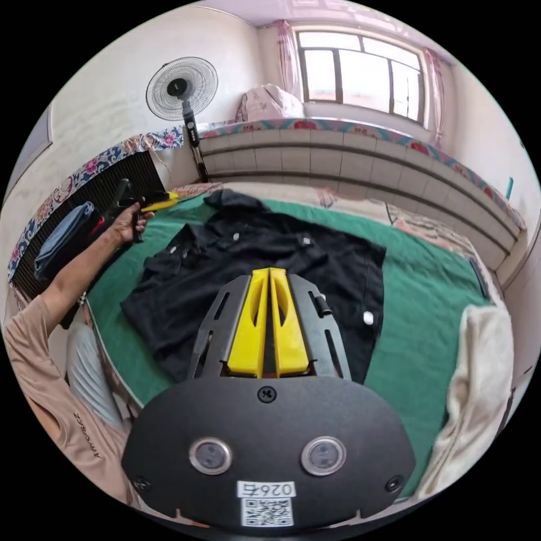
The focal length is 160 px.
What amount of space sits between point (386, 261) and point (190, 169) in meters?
2.948

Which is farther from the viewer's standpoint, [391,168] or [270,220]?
[391,168]

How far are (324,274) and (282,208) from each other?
0.544 meters

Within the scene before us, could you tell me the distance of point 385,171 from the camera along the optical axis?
51.70 inches

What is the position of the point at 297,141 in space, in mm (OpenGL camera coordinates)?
(353, 1638, -1489)

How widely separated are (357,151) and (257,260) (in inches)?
72.66

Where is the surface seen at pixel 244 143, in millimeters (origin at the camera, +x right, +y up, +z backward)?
(-339, 1839, -1722)

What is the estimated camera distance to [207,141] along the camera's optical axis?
182.0 centimetres

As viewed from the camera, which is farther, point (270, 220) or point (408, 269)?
point (270, 220)

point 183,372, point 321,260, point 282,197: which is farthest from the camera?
point 282,197

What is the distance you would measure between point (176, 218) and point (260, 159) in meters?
1.518

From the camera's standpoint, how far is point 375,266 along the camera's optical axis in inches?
21.87

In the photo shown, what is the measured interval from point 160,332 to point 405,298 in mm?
920

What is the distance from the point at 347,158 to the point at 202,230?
5.964ft

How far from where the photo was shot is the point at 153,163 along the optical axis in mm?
1427

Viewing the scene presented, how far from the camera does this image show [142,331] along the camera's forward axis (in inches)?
18.86

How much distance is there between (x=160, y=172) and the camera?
5.371 ft

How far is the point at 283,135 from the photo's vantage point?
4.876ft

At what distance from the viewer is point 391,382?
314mm

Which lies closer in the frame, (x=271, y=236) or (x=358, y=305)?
(x=358, y=305)

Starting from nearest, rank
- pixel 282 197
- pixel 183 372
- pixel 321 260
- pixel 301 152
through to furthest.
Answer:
pixel 183 372 → pixel 321 260 → pixel 282 197 → pixel 301 152

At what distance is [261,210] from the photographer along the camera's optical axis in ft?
2.708

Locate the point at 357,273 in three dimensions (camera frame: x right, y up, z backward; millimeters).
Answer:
(334, 13, -544)
